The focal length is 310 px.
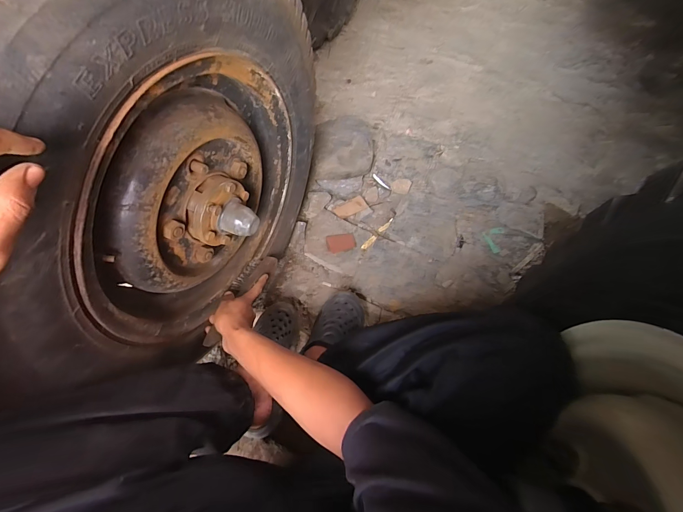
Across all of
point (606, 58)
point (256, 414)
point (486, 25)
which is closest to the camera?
point (256, 414)

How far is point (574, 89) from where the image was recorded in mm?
1047

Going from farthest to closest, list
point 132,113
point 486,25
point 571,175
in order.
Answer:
point 486,25 → point 571,175 → point 132,113

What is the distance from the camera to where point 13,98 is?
0.21 m

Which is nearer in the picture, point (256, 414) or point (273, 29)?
point (273, 29)

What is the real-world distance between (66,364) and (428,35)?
149.6 centimetres

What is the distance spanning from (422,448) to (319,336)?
0.37 m

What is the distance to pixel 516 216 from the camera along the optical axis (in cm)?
85.4

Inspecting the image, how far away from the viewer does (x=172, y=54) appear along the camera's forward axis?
31.7 centimetres

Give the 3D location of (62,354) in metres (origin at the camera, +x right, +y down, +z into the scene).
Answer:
(-0.293, 0.104, 0.326)

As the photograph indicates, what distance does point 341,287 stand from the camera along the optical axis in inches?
32.64

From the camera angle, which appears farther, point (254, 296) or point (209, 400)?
point (254, 296)

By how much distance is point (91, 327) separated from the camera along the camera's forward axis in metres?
0.36

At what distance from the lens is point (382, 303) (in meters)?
0.79

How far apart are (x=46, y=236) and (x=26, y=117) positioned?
98mm

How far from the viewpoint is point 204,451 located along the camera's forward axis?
503 mm

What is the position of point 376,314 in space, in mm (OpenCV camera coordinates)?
(88, 147, 781)

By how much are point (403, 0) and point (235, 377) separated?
1.61m

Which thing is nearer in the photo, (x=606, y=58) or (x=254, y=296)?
(x=254, y=296)

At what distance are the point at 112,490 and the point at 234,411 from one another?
0.656 feet

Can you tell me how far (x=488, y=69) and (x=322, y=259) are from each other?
3.129ft

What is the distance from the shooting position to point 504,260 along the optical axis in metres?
0.82

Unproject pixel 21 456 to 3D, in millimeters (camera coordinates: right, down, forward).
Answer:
(-292, 183, 283)
